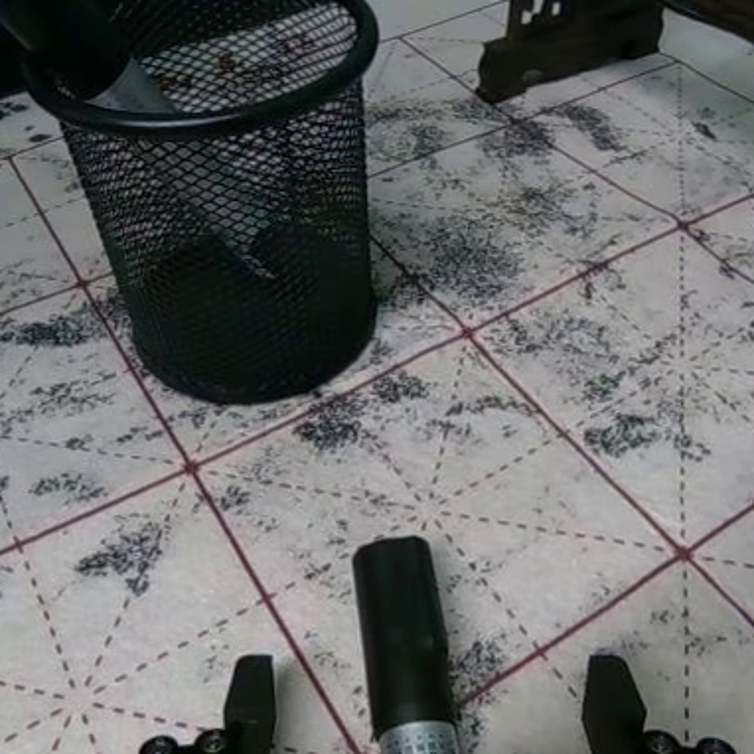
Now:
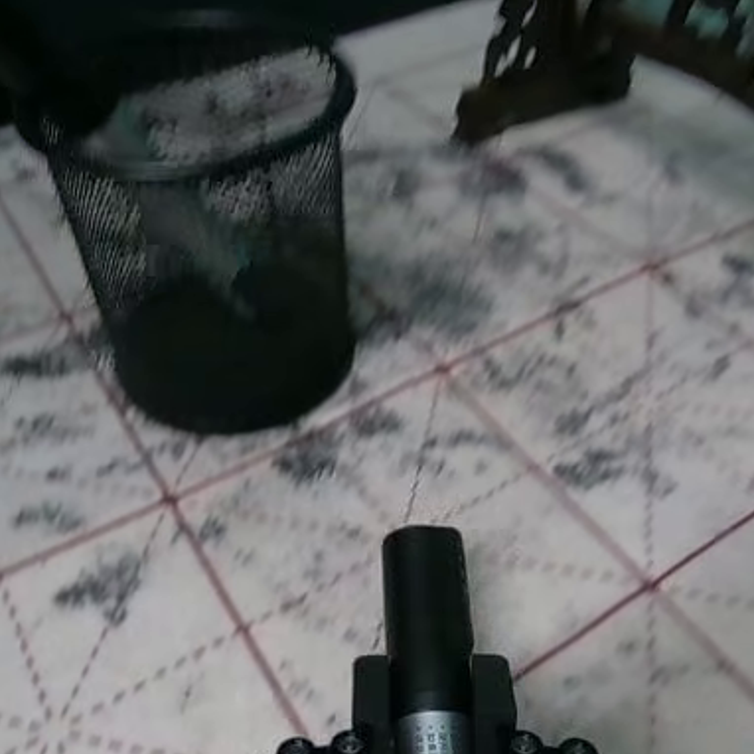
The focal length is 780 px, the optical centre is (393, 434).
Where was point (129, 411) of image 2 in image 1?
[148, 379]
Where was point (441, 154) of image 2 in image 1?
[463, 113]
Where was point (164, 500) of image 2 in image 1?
[185, 468]
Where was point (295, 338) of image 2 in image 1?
[316, 301]
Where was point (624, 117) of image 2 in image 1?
[654, 71]
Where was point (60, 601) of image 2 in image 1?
[82, 570]
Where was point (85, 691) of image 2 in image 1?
[109, 661]
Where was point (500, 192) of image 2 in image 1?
[525, 150]
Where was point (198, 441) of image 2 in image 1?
[218, 408]
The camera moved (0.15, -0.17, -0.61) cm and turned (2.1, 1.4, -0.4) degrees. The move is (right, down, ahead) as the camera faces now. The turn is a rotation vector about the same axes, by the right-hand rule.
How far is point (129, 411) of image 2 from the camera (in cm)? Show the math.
Match in image 1: (148, 379)
Lens distortion: small
Without the rotation = (148, 379) rotated by (-2.1, -1.4, 0.4) degrees = (128, 406)
Shift in y = 406 - 411 = -5 px, too small to triangulate
Depth by eye ≈ 25.4 cm
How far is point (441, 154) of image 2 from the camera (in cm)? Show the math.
Match in image 1: (463, 113)
Lens distortion: small
Without the rotation = (463, 113) rotated by (-2.1, -1.4, 0.4) degrees = (445, 147)
Shift in y = 147 - 154 = -7 px, too small to triangulate
Depth by eye ≈ 36.0 cm
